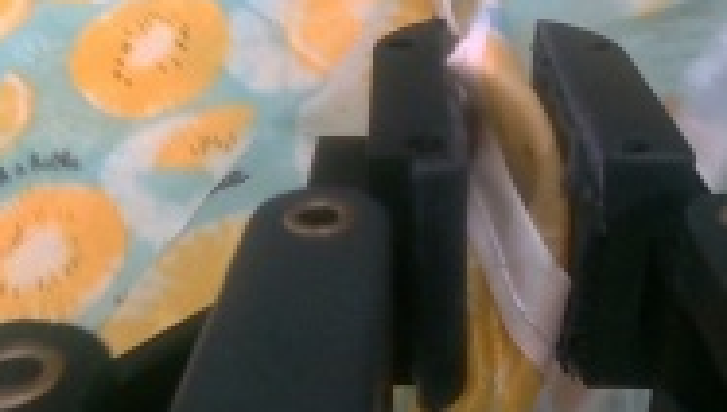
farther target (the point at (118, 250), the point at (557, 359)) ... The point at (118, 250)
the point at (79, 122) rearward offset from the point at (414, 188) ... 6.0 inches
depth reading for the point at (138, 246) ... 8.5 inches
the point at (118, 250) → the point at (557, 359) length ... 5.7 inches
the point at (157, 316) → the point at (414, 188) length ... 5.2 inches
point-to-point distance the point at (553, 114)–the point at (138, 246) ... 5.5 inches
distance from camera to the point at (157, 316) ... 8.0 inches
depth reading for the point at (553, 114) ... 4.0 inches
